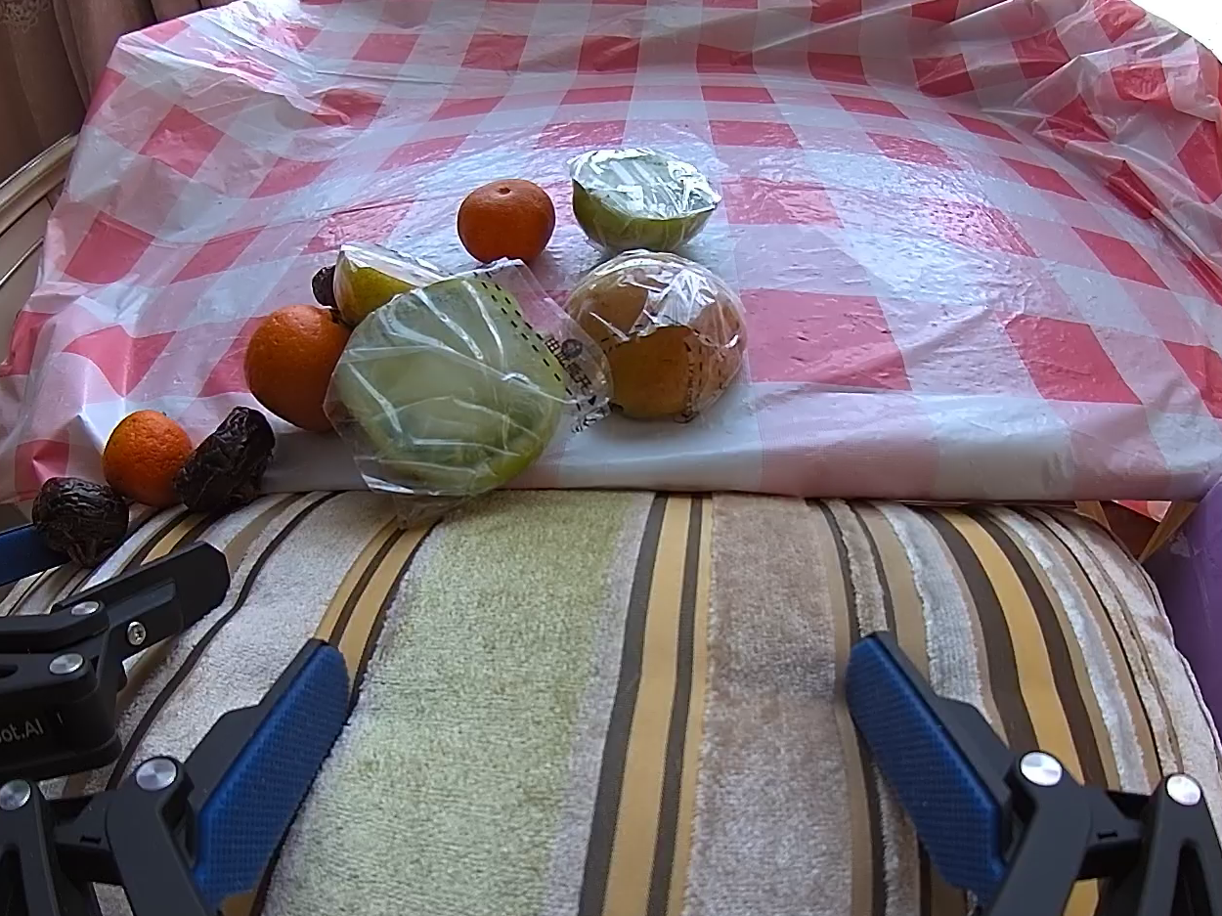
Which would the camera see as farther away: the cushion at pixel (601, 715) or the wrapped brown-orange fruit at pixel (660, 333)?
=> wrapped brown-orange fruit
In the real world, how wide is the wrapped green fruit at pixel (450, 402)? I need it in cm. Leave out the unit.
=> 5.9
